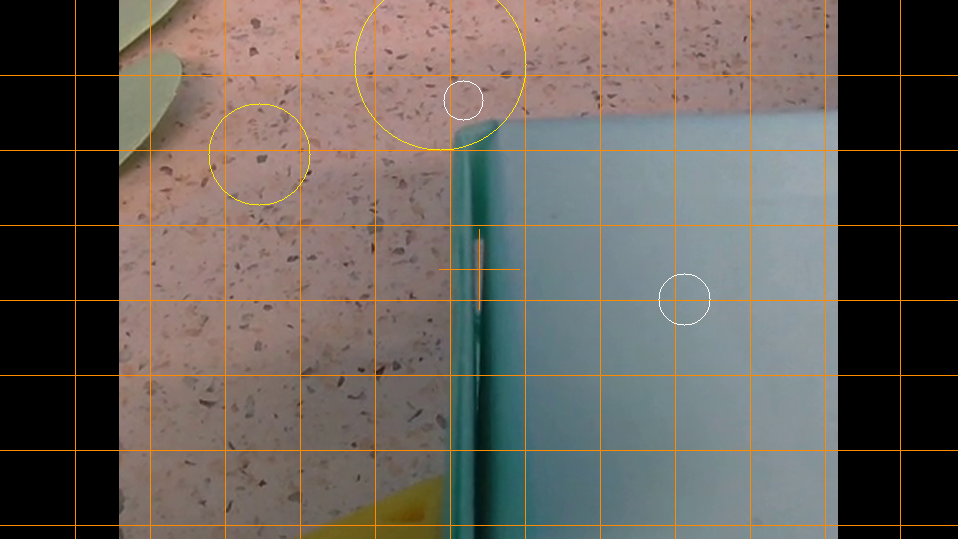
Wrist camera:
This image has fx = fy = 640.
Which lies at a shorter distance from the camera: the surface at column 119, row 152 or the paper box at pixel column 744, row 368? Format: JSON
{"estimate": "paper box at pixel column 744, row 368"}

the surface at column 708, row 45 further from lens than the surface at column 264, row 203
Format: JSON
{"estimate": true}

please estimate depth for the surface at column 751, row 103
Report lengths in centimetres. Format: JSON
{"estimate_cm": 18.7}

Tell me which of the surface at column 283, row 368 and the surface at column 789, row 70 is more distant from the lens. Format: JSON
{"estimate": "surface at column 789, row 70"}

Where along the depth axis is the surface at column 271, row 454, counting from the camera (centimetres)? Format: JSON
{"estimate_cm": 14.0}

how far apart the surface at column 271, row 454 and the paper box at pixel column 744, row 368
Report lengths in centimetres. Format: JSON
{"estimate_cm": 11.9}

